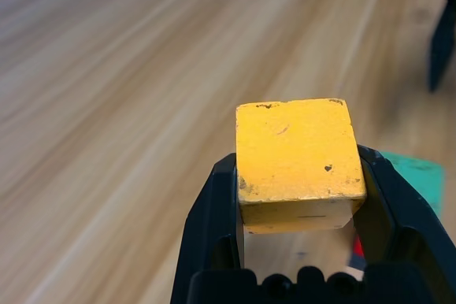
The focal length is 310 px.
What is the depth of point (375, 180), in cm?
9.5
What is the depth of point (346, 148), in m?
0.11
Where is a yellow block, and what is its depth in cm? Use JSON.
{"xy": [302, 179], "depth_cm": 10.2}
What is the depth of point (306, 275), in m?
0.06
